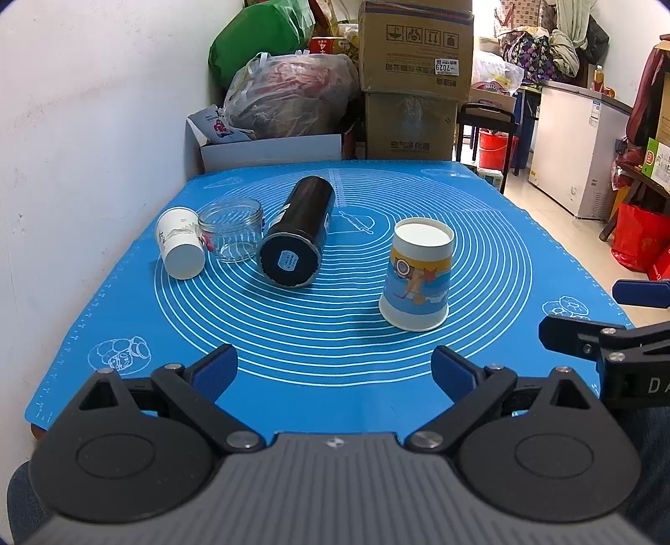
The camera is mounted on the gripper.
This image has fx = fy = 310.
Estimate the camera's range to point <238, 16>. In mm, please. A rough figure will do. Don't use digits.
six hundred sixty-three millimetres
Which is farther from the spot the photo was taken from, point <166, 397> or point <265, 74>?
point <265, 74>
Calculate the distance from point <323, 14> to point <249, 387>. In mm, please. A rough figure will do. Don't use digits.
one thousand five hundred seven millimetres
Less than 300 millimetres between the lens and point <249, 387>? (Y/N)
Y
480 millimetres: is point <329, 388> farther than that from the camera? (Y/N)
N
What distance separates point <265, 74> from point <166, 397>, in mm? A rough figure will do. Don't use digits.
eight hundred seventy-eight millimetres
